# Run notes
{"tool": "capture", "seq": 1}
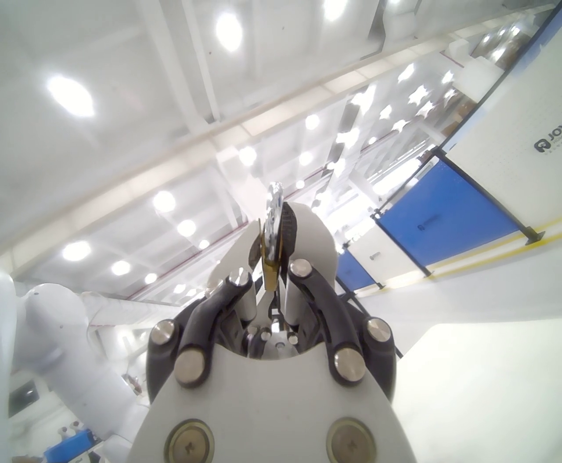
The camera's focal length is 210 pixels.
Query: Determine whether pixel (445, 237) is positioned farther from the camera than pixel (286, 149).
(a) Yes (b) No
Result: (b) No
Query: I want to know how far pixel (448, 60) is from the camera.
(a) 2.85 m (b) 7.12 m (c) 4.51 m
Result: (c) 4.51 m
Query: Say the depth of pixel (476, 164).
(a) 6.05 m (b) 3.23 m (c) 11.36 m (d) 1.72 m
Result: (d) 1.72 m
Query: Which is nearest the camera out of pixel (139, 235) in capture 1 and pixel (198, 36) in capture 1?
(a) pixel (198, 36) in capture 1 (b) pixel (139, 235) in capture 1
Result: (a) pixel (198, 36) in capture 1
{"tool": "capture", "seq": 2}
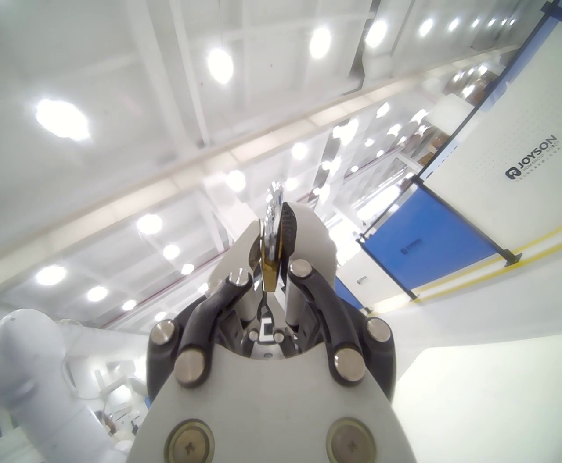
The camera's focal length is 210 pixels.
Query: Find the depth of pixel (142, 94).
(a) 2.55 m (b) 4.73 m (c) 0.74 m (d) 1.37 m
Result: (a) 2.55 m
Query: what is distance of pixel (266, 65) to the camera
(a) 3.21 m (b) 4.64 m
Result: (a) 3.21 m
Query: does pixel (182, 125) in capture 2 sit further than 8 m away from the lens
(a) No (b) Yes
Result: (a) No
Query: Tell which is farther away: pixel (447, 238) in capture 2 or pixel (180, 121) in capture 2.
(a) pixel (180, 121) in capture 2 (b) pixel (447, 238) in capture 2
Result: (a) pixel (180, 121) in capture 2
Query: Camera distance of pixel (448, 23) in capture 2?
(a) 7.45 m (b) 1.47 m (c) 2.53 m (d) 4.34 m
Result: (d) 4.34 m
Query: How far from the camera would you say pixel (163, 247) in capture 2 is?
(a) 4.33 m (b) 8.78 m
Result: (a) 4.33 m
